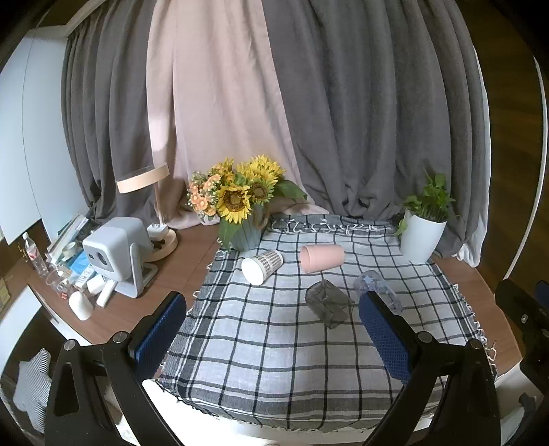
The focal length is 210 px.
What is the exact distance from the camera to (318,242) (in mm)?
670

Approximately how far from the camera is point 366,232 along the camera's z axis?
0.692 meters

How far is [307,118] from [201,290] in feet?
1.853

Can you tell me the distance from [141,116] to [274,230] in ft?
2.265

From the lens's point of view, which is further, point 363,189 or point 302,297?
point 363,189

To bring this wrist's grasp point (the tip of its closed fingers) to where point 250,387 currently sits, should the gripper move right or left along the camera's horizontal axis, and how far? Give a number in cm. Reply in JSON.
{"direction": "left", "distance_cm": 3.6}

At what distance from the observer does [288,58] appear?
0.473m

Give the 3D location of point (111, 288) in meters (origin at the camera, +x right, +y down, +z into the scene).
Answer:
(-0.473, 0.164, 0.473)

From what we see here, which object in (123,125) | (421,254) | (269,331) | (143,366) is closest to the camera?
(143,366)

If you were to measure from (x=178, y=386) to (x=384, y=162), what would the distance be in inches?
29.45

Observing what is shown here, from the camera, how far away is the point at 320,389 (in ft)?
0.922

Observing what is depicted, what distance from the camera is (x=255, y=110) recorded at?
0.559 metres

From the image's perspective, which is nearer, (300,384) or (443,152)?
(300,384)

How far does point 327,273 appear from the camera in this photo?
54.2 cm

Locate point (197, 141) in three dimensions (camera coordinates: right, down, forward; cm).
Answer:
(-24.3, -29.7, 61.3)

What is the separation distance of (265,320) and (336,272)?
0.773 ft

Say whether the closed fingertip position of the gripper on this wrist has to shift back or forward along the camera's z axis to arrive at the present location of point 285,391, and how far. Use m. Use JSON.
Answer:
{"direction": "forward", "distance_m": 0.153}

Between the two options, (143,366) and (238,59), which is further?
(238,59)

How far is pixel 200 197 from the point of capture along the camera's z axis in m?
0.483

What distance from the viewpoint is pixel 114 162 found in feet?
2.102

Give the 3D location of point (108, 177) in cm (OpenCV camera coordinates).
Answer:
(-75.4, -25.6, 72.9)

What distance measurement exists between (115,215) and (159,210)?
1.208 feet

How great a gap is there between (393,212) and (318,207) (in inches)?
11.22

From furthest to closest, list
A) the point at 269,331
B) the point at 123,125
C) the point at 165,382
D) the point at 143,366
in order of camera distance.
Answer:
the point at 123,125 > the point at 269,331 > the point at 165,382 > the point at 143,366

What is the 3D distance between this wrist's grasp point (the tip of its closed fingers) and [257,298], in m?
0.367

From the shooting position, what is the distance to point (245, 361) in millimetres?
341

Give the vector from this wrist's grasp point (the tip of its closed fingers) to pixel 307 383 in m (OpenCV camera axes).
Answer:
(0.062, 0.227, 0.165)
